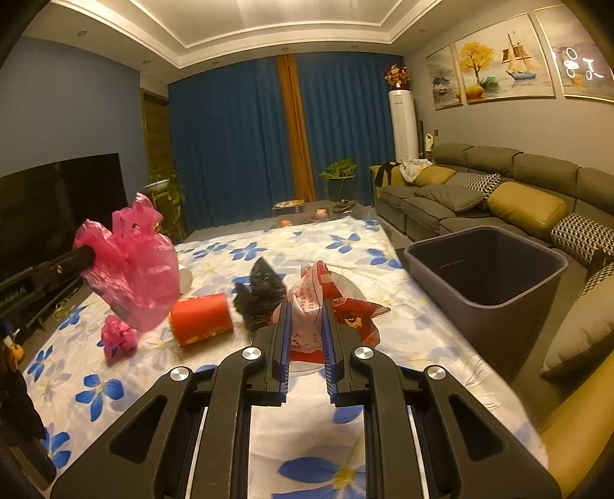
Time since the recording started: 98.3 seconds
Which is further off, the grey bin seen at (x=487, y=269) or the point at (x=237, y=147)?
the point at (x=237, y=147)
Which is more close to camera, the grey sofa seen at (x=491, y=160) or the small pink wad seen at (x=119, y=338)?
the small pink wad
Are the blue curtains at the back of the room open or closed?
The blue curtains are closed.
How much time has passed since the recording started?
98.3 seconds
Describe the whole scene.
A robot gripper reaches over a table covered with a white cloth with blue flowers, where crumpled bags and a red cylinder are lying. A dark grey bin stands at the right side, near a long sofa with cushions. Behind the table are a television, some plants and tall blue curtains.
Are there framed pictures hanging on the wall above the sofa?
Yes, framed pictures hang on the wall above the sofa.
